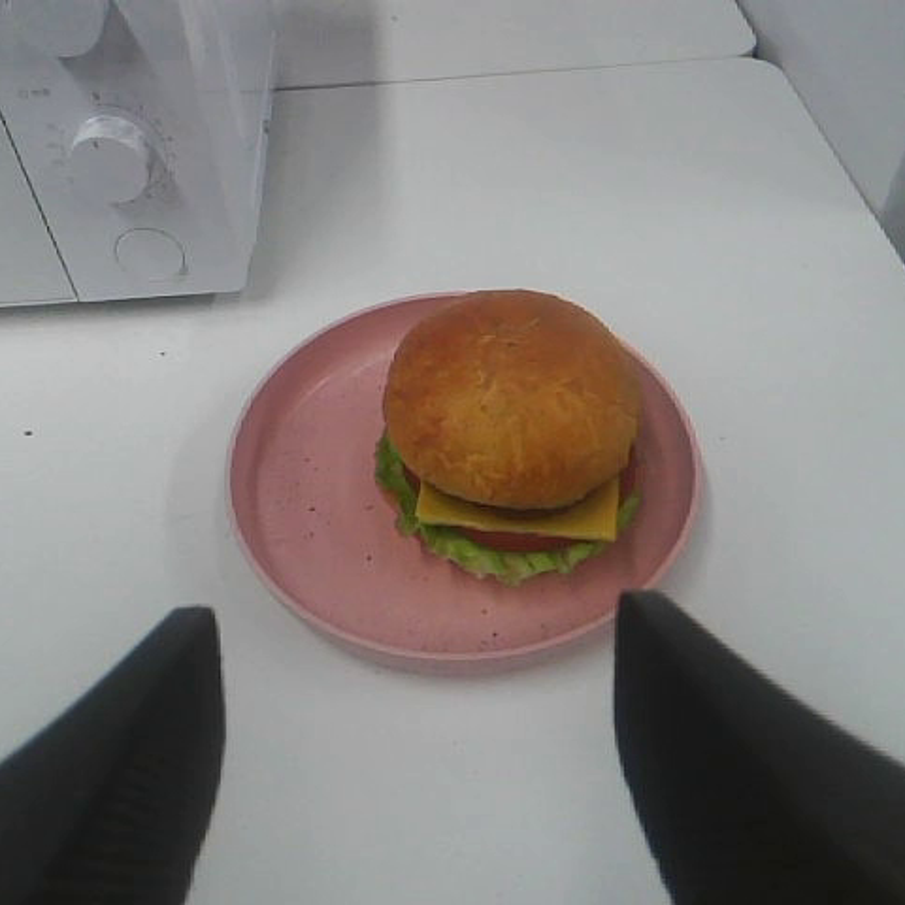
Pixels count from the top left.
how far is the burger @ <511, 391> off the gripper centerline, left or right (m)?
0.042 meters to the right
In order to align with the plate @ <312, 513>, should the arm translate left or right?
left
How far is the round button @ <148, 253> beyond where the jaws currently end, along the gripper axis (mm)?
389 millimeters
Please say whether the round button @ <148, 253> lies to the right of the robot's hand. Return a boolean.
false
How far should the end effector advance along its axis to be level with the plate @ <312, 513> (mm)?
282 millimeters
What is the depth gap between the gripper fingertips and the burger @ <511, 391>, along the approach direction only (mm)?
217 millimeters
